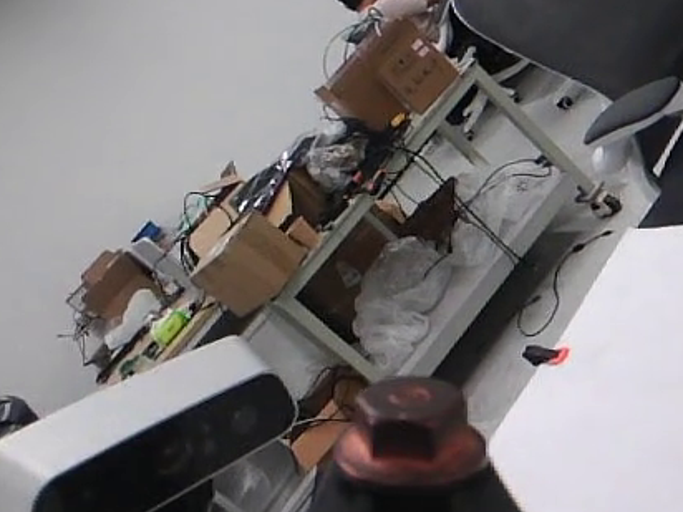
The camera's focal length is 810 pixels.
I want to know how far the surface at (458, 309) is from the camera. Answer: 241.1 cm
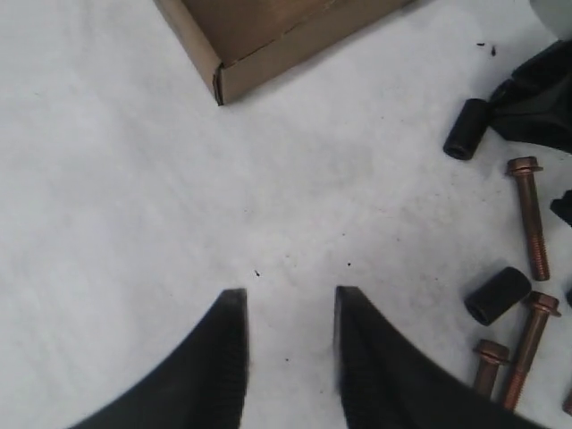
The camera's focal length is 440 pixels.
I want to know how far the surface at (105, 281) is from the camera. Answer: 23.7 cm
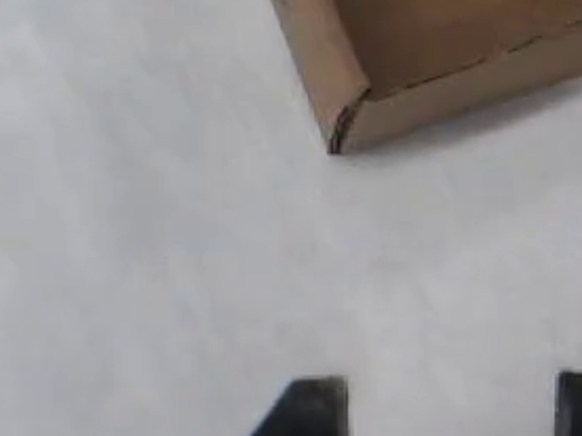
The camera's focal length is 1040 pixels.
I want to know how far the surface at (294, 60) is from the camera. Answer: 28.1 cm
